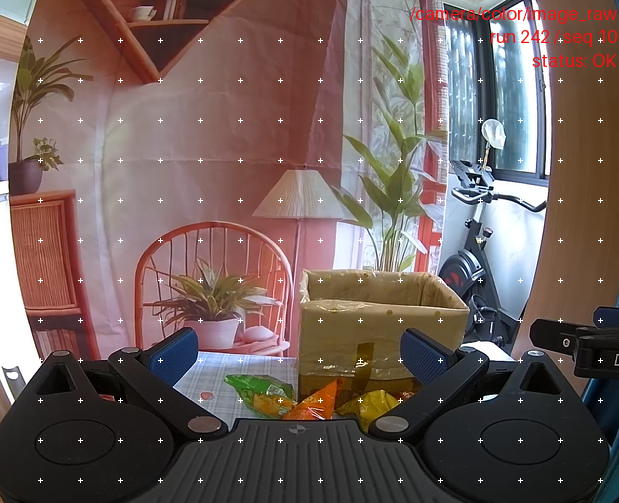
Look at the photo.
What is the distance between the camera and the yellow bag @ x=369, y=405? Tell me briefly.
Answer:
0.454 m.
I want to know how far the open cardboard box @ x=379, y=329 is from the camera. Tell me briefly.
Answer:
0.498 m, roughly.
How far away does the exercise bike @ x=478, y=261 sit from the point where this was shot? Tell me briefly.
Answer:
The depth is 1.454 m.
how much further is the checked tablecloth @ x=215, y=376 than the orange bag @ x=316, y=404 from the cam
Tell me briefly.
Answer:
Close to 0.211 m.
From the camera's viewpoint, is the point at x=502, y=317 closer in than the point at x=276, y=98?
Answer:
Nope
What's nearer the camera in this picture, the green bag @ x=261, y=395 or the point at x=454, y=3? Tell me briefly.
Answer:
It's the green bag @ x=261, y=395.
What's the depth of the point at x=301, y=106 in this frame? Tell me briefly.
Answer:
Depth: 0.705 m.
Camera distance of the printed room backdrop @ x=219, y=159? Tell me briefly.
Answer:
Estimated at 0.670 m.
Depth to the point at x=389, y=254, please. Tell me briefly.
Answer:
About 0.895 m.
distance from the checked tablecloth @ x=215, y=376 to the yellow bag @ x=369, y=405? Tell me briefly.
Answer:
Around 0.340 m, point to point.
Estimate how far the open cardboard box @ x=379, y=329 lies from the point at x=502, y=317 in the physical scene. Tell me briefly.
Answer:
Looks like 1.051 m.
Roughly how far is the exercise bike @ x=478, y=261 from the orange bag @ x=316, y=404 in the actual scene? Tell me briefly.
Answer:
Approximately 1.358 m.
